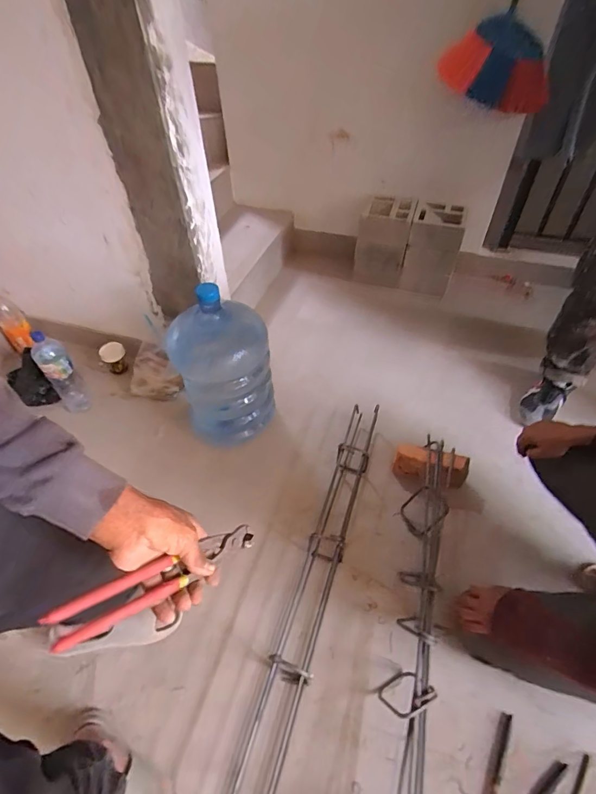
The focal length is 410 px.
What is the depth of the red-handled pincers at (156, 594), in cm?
43.5
